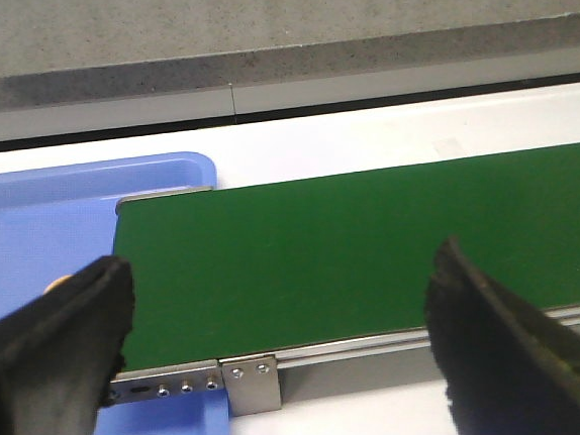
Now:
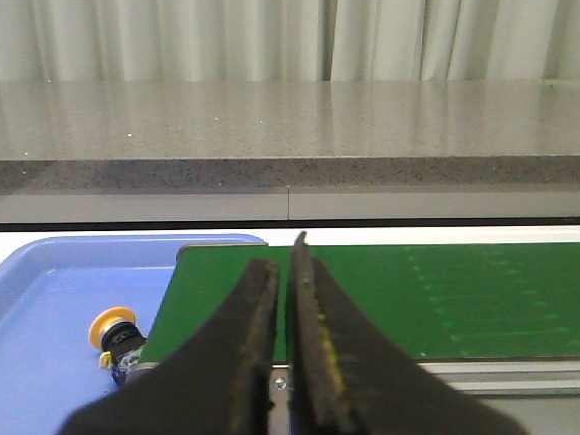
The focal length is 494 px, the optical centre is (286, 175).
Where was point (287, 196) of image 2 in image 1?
[231, 91]
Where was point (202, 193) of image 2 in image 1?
[135, 99]
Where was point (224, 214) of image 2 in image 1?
[165, 117]
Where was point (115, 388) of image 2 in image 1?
hidden
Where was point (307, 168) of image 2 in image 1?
[249, 61]
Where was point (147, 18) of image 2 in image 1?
out of view
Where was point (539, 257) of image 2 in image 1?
[492, 175]
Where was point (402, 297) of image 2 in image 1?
[354, 247]
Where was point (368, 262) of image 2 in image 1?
[319, 201]
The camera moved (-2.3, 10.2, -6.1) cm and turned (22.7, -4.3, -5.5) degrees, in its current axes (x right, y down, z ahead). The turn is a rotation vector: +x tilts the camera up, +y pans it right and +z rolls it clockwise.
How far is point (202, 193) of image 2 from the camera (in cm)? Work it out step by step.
In image 1: (135, 99)
Lens distortion: small
Corrected for the turn = (135, 99) rotated by (-22.7, 4.3, 5.5) degrees = (172, 285)
Shift in y = 285 - 193 = 92 px
Pixels from centre = 285 - 175 = 110 px
Depth = (focal length · move down - pixels from centre · move ahead) / shift = (494 · 10.2 - 110 · (-6.1)) / 92 = (5038.8 - (-671)) / 92 = 5709.8 / 92 = 62.1 cm
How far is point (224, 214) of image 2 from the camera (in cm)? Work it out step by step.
In image 1: (165, 117)
Lens distortion: small
Corrected for the turn = (165, 117) rotated by (-22.7, 4.3, 5.5) degrees = (198, 306)
Shift in y = 306 - 214 = 92 px
Pixels from centre = 306 - 175 = 131 px
Depth = (focal length · move down - pixels from centre · move ahead) / shift = (494 · 10.2 - 131 · (-6.1)) / 92 = (5038.8 - (-799.1)) / 92 = 5837.9 / 92 = 63.5 cm
